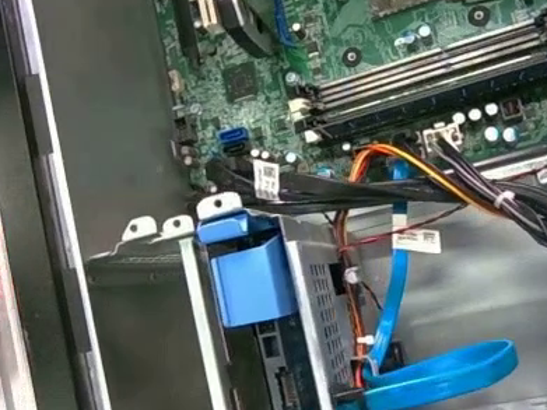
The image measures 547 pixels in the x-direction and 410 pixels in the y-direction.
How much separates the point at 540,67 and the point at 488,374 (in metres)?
0.19

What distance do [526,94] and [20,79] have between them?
25.0 cm

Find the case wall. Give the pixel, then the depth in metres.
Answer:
(49, 337), 0.205 metres

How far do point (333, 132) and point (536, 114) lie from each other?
11.2 cm

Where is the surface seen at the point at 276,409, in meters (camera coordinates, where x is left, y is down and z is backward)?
(-0.001, 0.074, -0.196)

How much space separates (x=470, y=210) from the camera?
326mm

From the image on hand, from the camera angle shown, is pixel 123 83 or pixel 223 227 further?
pixel 123 83

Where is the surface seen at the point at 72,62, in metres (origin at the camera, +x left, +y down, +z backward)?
(0.093, -0.066, -0.271)

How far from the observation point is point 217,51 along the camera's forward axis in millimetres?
370

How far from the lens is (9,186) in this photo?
21.6 centimetres

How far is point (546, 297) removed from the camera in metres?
0.31

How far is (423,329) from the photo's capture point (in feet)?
1.08

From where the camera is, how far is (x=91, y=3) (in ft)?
1.01

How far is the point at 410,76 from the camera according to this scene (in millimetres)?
321

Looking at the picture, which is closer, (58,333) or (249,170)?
(58,333)

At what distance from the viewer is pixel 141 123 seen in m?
0.33

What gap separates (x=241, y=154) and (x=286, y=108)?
1.56 inches
